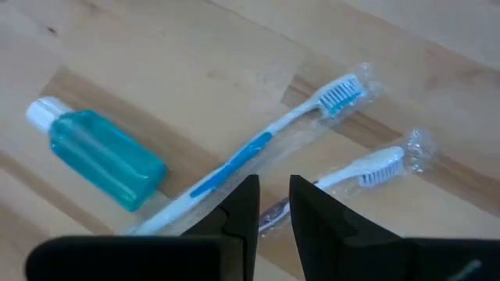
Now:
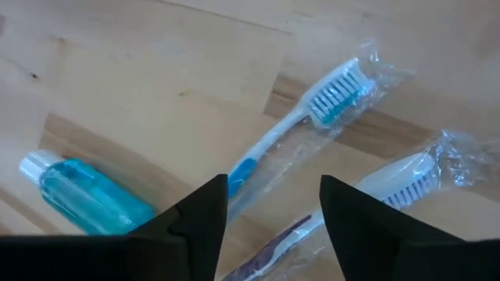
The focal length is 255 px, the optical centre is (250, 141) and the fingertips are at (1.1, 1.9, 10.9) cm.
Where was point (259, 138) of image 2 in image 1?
[277, 118]
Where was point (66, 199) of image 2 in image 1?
[78, 149]
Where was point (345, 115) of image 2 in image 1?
[343, 111]
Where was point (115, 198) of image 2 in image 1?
[132, 153]
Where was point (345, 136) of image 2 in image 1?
[339, 127]
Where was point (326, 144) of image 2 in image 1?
[325, 131]
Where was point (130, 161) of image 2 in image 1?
[147, 125]
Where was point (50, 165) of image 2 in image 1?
[63, 115]
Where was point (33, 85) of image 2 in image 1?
[47, 38]
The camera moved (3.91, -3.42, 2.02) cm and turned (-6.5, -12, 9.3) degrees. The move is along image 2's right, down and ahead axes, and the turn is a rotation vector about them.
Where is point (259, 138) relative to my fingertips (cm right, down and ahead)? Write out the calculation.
Same point in image 1: (277, 118)
Lens distortion: small
Without the rotation = (277, 118) rotated by (6.5, 12, -9.3) degrees = (327, 78)
Parallax in x = 327 − 259 = 68 px
Pixels from centre = 327 − 250 = 77 px
Depth = (focal length × move right − pixels from centre × move ahead) / parallax = (255 × 3.91 − 77 × 2.02) / 68 = (997.05 − 155.54) / 68 = 841.51 / 68 = 12.4 cm
Right of the camera = (x − centre x) × depth / focal length = (259 − 250) × 12.4 / 255 = 0.4 cm
Down from the camera = (y − centre y) × depth / focal length = (138 − 141) × 12.4 / 255 = -0.1 cm
From the fingertips = (right, down, depth) − fingertips = (0.4, -0.1, 12.4) − (1.1, 1.9, 10.9) = (-0.7, -2.0, 1.5) cm
Between the fingers? no
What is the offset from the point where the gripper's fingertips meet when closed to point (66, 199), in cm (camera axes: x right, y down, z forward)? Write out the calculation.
Same point in image 1: (78, 149)
Lens distortion: small
Without the rotation = (78, 149) rotated by (6.5, 12, -9.3) degrees = (148, 141)
Parallax in x = 148 − 66 = 82 px
Pixels from centre = 148 − 250 = -102 px
Depth = (focal length × move right − pixels from centre × move ahead) / parallax = (255 × 3.91 − (-102) × 2.02) / 82 = (997.05 − (-206.04)) / 82 = 1203.09 / 82 = 14.7 cm
Right of the camera = (x − centre x) × depth / focal length = (66 − 250) × 14.7 / 255 = -10.6 cm
Down from the camera = (y − centre y) × depth / focal length = (199 − 141) × 14.7 / 255 = 3.3 cm
From the fingertips = (right, down, depth) − fingertips = (-10.6, 3.3, 14.7) − (1.1, 1.9, 10.9) = (-11.7, 1.4, 3.8) cm
Between the fingers? no
